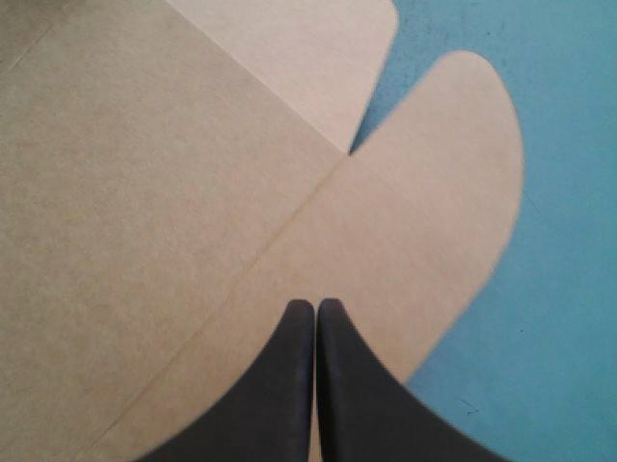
Can you tell how far the spot at pixel [335, 319] is from the camera? A rough figure will do.
=> Roughly 0.11 m.
distance camera the spot at pixel [507, 65]
A rough figure will do.
=> Roughly 0.37 m.
Give an estimate of the distance between the spot at pixel [248, 410] and the spot at pixel [557, 197]. A rough figure will do.
=> Roughly 0.32 m.
In terms of distance from the camera, does the spot at pixel [488, 51] exceed the spot at pixel [482, 307]? Answer yes or no.
=> Yes.
Find the depth of the spot at pixel [557, 197]. A rough figure will do.
=> Roughly 0.33 m.
camera distance: the spot at pixel [248, 410] less than the spot at pixel [487, 330]? Answer yes or no.
=> Yes.
Kindly provide the distance between the spot at pixel [488, 51] and the spot at pixel [335, 319]. A rough figure will do.
=> Roughly 0.33 m.
